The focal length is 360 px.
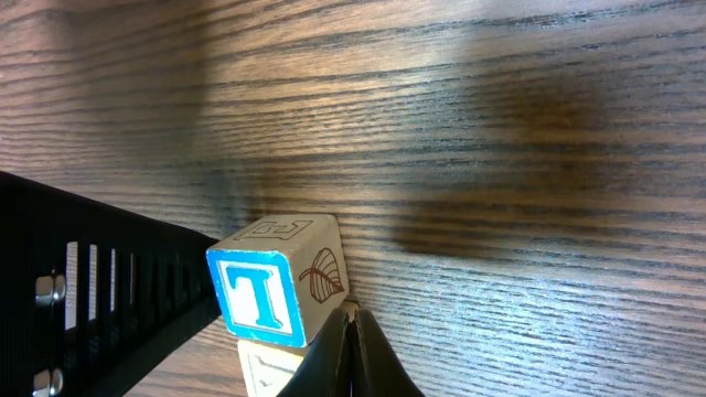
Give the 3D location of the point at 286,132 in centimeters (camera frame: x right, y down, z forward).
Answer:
(-2.1, -2.1, 11.9)

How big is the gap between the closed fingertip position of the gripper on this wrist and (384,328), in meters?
0.04

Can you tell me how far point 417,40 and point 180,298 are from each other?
10.1 cm

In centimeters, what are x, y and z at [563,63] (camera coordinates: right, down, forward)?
(5.0, -3.1, 8.3)

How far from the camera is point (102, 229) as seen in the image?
8.5cm

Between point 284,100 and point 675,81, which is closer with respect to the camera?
point 675,81

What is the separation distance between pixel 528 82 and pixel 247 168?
9.4 centimetres

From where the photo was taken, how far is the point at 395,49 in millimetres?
97

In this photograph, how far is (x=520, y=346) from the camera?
0.352 ft

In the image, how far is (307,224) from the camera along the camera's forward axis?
11.4 cm

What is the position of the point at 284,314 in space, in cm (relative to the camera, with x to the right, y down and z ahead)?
(-1.8, 3.3, 10.0)

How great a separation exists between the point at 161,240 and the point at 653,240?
0.13m

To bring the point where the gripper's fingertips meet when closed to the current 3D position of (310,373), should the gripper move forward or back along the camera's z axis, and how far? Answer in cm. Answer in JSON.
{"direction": "back", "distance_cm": 3.4}

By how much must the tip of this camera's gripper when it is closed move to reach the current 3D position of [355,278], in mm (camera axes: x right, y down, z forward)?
(2, -6, 30)

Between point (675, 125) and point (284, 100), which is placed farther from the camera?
point (284, 100)

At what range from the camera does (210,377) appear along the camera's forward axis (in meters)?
0.18

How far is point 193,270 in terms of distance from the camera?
111mm

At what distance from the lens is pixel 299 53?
0.11 meters

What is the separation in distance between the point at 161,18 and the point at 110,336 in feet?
0.35

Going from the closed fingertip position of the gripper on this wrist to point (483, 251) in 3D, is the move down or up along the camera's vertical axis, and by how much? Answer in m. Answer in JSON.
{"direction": "up", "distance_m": 0.019}

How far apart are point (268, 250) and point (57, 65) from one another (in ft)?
0.48

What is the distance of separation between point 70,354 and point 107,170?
104mm

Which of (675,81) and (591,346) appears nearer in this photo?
(675,81)

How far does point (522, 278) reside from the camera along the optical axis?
3.97 inches

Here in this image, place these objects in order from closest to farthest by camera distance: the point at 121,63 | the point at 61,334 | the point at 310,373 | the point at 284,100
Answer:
the point at 310,373 → the point at 61,334 → the point at 284,100 → the point at 121,63

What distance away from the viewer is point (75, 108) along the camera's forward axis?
0.16 meters

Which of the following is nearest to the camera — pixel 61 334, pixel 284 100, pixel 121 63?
pixel 61 334
